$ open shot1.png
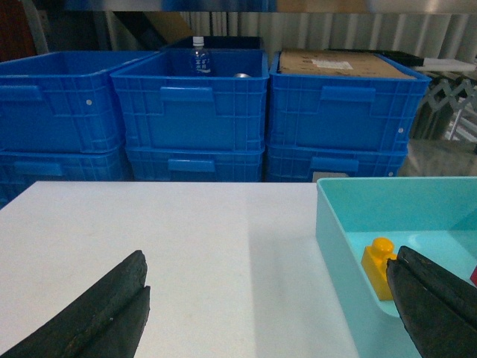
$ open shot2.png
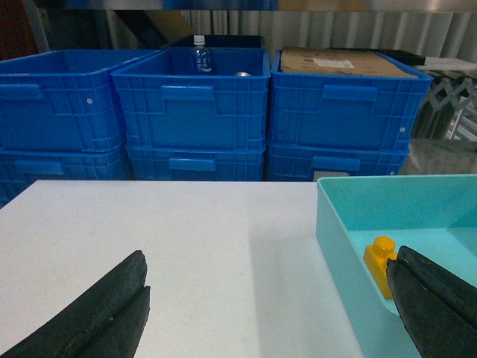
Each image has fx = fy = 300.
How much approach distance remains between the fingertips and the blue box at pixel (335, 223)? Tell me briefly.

Still 22.6 cm.

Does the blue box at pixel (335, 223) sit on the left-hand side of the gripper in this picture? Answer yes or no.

no

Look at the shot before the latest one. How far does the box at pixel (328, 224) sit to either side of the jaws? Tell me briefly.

Roughly 10.4 cm right.

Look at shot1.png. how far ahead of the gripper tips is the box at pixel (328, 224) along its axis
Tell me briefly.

24.8 cm forward.

